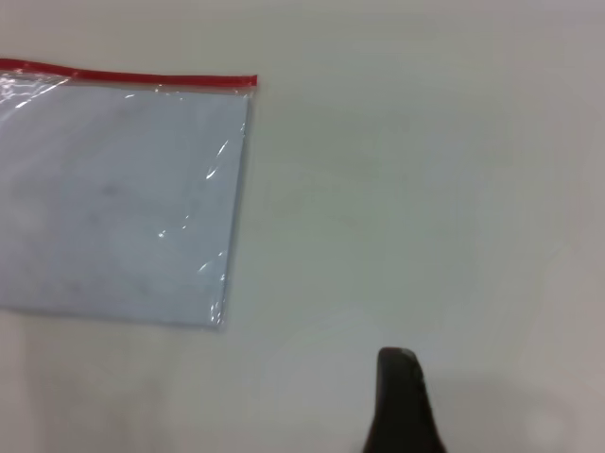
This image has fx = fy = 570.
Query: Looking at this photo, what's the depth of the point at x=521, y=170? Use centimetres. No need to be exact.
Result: 51 cm
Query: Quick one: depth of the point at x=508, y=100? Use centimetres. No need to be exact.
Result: 53 cm
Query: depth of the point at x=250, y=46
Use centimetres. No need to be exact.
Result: 57 cm
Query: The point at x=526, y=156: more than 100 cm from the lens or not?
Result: no
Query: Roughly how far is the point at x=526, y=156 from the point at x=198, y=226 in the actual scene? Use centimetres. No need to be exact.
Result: 30 cm
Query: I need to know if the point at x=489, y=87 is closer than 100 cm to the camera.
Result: yes
